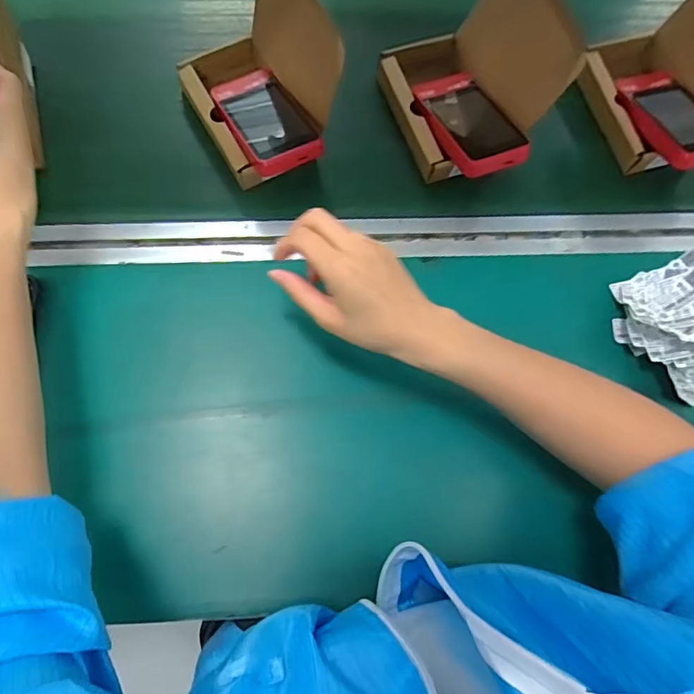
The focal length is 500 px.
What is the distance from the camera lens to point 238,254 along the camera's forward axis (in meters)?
0.46

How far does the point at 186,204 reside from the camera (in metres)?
0.48

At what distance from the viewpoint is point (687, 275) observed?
1.512ft

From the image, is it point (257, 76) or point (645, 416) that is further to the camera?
point (257, 76)

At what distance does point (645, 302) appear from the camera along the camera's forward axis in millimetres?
470

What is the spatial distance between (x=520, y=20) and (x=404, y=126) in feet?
0.40

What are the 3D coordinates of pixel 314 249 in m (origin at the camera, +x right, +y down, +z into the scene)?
(-0.025, -0.065, 0.351)

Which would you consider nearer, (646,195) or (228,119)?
(228,119)

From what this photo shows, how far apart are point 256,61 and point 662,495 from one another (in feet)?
1.68

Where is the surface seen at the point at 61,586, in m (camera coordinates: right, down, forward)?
(-0.144, 0.121, 0.226)

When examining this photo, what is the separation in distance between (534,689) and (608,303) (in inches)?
15.35

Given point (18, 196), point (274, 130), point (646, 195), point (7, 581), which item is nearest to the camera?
point (7, 581)

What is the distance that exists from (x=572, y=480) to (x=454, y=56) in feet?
1.39

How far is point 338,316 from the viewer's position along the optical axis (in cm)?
35.6

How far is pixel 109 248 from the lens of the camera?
0.45 metres

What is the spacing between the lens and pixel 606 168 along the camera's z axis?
0.55 metres

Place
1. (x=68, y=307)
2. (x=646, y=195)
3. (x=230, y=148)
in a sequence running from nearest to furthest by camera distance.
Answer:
(x=68, y=307) → (x=230, y=148) → (x=646, y=195)

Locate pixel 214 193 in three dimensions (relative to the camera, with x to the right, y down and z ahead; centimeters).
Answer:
(-13.1, -14.4, 48.6)

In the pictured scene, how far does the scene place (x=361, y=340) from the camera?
35.8 cm

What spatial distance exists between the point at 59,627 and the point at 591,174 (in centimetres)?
58.3

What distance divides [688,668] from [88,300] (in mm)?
461

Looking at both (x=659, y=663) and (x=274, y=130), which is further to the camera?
(x=274, y=130)

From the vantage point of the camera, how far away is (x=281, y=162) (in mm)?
454
